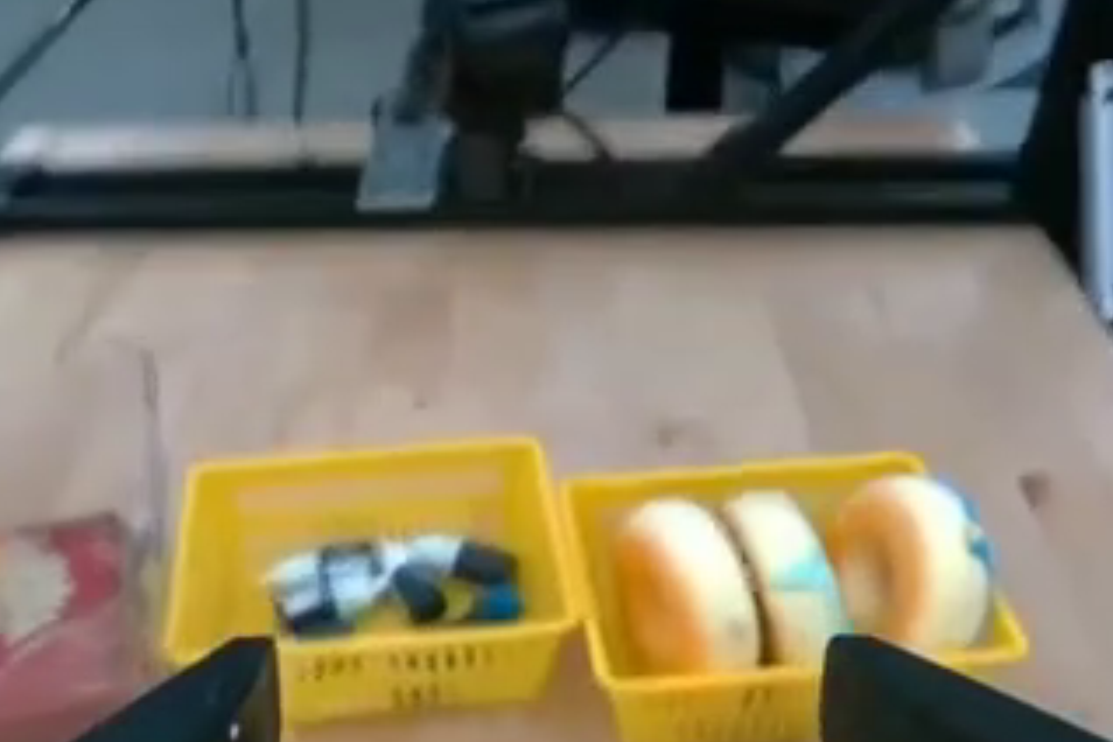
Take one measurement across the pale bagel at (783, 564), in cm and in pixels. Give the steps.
Real span ≈ 6.9 cm
Edge pixels: (761, 492), (814, 662)
Span in pixels = √((814 − 761)² + (662 − 492)²) = 178 px
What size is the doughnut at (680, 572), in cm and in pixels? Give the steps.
Real span ≈ 6.2 cm
Edge pixels: (674, 502), (695, 669)
Span in pixels = √((695 − 674)² + (669 − 502)²) = 168 px
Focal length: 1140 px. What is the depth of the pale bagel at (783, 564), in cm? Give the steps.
Depth = focal length × real span ÷ span in pixels = 1140 × 6.9 ÷ 178 = 44.2 cm
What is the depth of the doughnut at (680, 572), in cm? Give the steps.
Depth = focal length × real span ÷ span in pixels = 1140 × 6.2 ÷ 168 = 42.1 cm
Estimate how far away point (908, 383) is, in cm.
61.3
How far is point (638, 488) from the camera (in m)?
0.48
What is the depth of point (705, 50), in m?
0.98
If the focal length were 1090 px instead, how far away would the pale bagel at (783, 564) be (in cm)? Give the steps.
Depth = focal length × real span ÷ span in pixels = 1090 × 6.9 ÷ 178 = 42.3 cm
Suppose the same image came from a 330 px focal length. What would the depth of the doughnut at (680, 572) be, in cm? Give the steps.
Depth = focal length × real span ÷ span in pixels = 330 × 6.2 ÷ 168 = 12.2 cm
